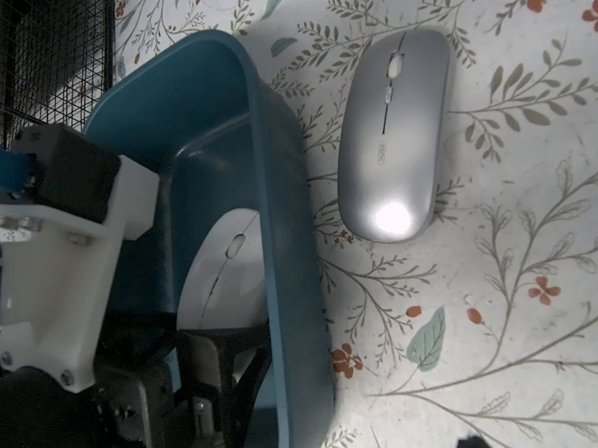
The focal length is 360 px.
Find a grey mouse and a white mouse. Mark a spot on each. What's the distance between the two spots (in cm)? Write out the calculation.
Grey mouse: at (391, 131), depth ≈ 18.7 cm
White mouse: at (225, 283), depth ≈ 19.3 cm
Gap across the image ≈ 11.6 cm
Depth gap = 19.3 - 18.7 = 0.6 cm
Distance = √(gap across the image² + depth gap²) = √(11.6² + 0.6²) = 11.6 cm
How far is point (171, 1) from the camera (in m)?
0.326
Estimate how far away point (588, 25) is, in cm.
17.0
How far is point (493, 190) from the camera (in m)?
0.183
